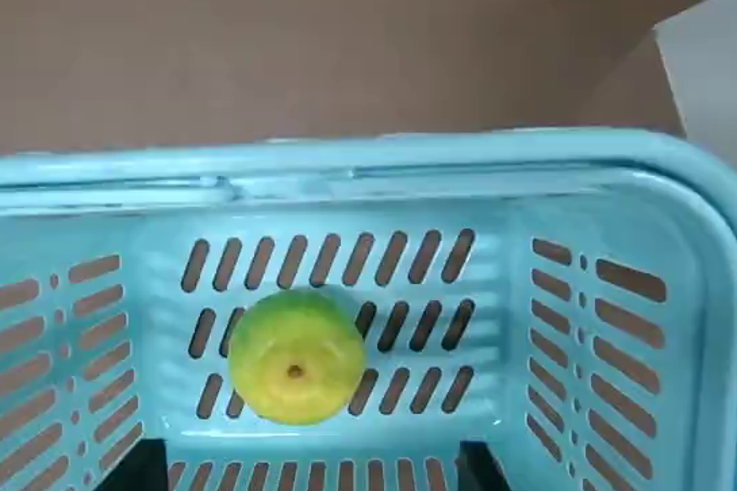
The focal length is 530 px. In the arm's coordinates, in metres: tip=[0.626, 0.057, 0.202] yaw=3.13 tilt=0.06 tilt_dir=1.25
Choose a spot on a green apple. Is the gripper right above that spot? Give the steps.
Green apple: at (298, 359)
Where the gripper would land: (338, 319)
Gap right in the picture: about -0.022 m
Gap up in the picture: about -0.018 m
Picture right, in the arm's axes = (cos(yaw), sin(yaw)) = (cos(3.13), sin(3.13)) = (-1.000, 0.012)
Picture up, in the arm's axes = (-sin(yaw), cos(yaw)) = (-0.012, -1.000)
Move = gap right * picture right + gap up * picture up = -0.022 * (-1.000, 0.012) + (-0.018) * (-0.012, -1.000) = (0.022, 0.018) m
Goal = tip + move = (0.626, 0.057) + (0.022, 0.018) = (0.648, 0.075) m
Length of the move = sqrt(0.022^2 + 0.018^2) = 0.028 m
Lined up (within 0.02 m)? 0.028 >= 0.02, so no
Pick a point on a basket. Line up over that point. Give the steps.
Basket: at (449, 152)
Where the gripper would land: (338, 319)
Gap right in the picture: about 0.040 m
Gap up in the picture: about 0.086 m
Picture right, in the arm's axes = (cos(yaw), sin(yaw)) = (cos(3.13), sin(3.13)) = (-1.000, 0.012)
Picture up, in the arm's axes = (-sin(yaw), cos(yaw)) = (-0.012, -1.000)
Move = gap right * picture right + gap up * picture up = 0.040 * (-1.000, 0.012) + 0.086 * (-0.012, -1.000) = (-0.041, -0.086) m
Goal = tip + move = (0.626, 0.057) + (-0.041, -0.086) = (0.585, -0.029) m
Length of the move = sqrt((-0.041)^2 + (-0.086)^2) = 0.095 m
Already lined up (within 0.02 m)? 0.095 >= 0.02, so no
